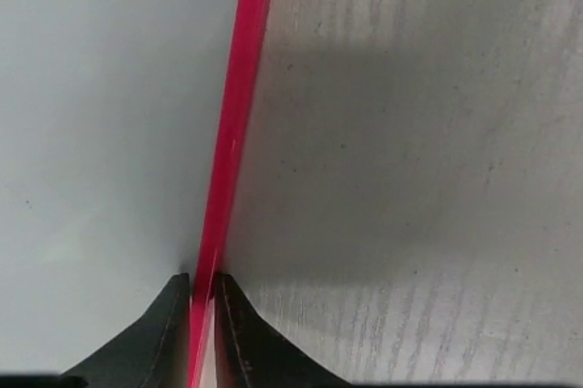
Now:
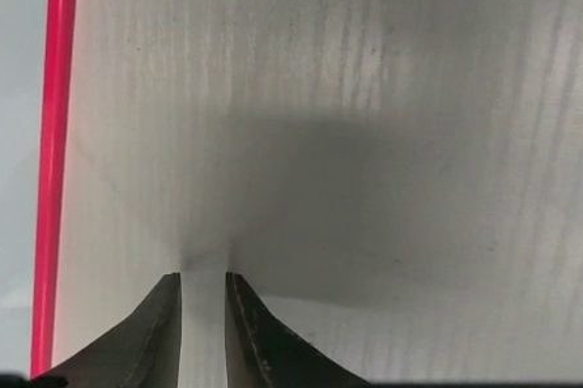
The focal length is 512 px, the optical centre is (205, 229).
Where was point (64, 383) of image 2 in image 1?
on the gripper
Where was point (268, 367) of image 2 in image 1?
on the gripper
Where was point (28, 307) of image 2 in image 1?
hidden
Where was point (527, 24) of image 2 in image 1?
out of view
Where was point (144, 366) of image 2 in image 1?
on the gripper
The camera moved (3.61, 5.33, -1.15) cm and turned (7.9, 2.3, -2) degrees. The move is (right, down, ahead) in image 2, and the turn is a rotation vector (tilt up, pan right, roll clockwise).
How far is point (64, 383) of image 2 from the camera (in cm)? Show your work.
Match in image 1: it moves with the camera, so can't triangulate
Depth ≈ 7.3 cm
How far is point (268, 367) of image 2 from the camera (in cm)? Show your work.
Match in image 1: it moves with the camera, so can't triangulate
Depth ≈ 8.2 cm
